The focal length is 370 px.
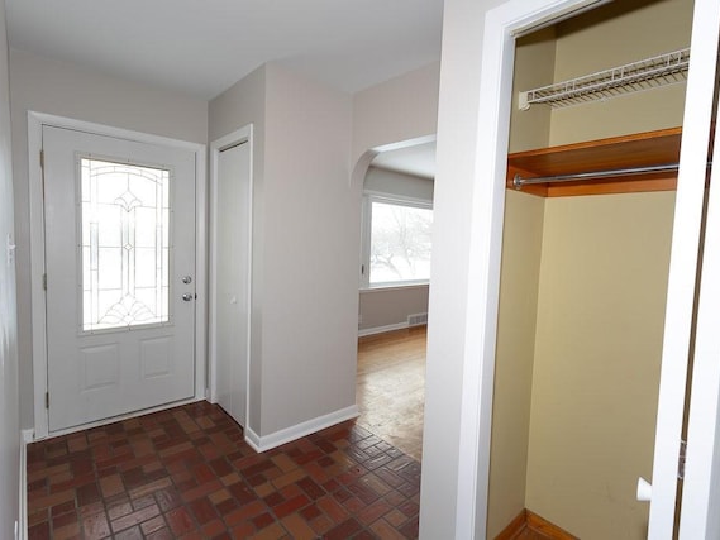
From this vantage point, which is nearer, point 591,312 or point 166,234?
point 591,312

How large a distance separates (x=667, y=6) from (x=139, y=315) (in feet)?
11.8

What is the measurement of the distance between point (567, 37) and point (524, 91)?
0.45 meters

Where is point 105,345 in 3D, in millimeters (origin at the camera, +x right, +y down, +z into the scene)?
(-1901, 571, 2889)

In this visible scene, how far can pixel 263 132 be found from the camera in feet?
8.05

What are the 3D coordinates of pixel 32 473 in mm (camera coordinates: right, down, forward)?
(-1954, 1220, 2325)

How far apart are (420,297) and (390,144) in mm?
4166

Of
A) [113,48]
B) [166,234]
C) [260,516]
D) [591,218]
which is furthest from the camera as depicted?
[166,234]

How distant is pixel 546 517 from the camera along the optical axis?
1782 mm

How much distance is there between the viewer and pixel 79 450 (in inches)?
101

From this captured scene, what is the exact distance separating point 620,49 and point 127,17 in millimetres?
2401

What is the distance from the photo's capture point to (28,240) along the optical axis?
256cm

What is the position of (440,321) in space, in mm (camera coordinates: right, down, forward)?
(323, 205, 1452)

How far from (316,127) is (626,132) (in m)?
1.90

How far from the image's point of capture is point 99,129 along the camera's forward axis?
2756 millimetres

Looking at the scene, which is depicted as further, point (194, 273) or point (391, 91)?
point (194, 273)

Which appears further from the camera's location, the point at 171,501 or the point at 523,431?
the point at 171,501

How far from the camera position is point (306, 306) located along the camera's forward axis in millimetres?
2754

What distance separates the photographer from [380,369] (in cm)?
426

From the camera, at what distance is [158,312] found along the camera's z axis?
10.2 ft

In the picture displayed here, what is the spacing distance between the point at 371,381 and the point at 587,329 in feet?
8.60

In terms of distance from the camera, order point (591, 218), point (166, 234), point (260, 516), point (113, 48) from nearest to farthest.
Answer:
point (591, 218) < point (260, 516) < point (113, 48) < point (166, 234)

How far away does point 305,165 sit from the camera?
264 cm
